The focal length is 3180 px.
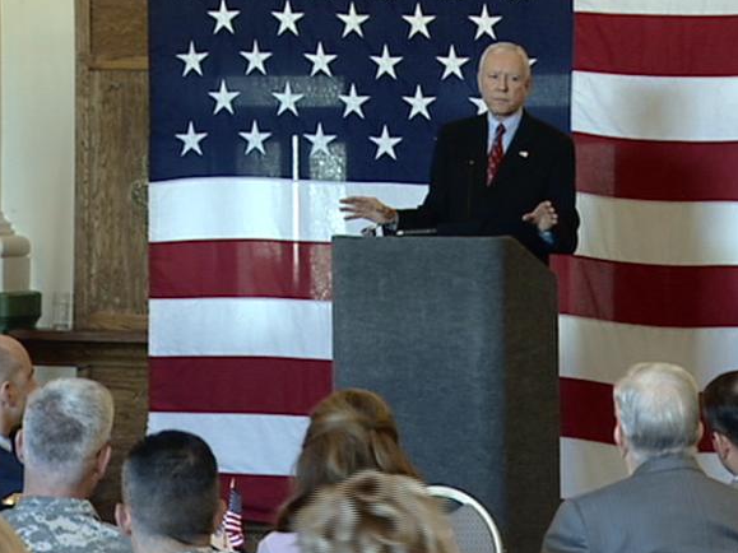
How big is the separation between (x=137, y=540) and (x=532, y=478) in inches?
141

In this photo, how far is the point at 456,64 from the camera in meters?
12.9

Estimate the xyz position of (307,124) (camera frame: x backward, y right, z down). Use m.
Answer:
(-13.15, -0.25, -0.63)

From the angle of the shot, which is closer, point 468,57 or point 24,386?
point 24,386

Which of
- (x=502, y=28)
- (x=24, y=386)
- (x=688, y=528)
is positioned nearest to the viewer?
(x=688, y=528)

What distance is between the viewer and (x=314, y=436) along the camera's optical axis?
613 centimetres

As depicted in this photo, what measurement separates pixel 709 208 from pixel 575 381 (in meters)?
0.92

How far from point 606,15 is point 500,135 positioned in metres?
2.40

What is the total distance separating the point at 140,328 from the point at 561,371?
2.29 m

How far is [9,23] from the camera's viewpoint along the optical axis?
14384 millimetres

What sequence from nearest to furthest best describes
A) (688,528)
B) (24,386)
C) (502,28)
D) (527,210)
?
1. (688,528)
2. (24,386)
3. (527,210)
4. (502,28)

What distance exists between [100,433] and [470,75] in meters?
6.48

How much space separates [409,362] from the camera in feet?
28.6

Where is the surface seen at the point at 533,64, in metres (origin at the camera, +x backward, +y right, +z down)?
(-12.65, 0.65, -0.84)

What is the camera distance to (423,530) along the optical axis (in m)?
3.65

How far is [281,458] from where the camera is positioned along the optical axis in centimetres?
1331

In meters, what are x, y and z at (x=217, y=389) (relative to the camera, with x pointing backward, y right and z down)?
(-13.46, -0.64, 0.48)

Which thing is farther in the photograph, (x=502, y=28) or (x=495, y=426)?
(x=502, y=28)

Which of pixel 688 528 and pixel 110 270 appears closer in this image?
pixel 688 528

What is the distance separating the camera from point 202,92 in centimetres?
1332

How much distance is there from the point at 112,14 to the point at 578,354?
9.17 ft

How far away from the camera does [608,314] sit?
1259cm

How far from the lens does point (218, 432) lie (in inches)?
530
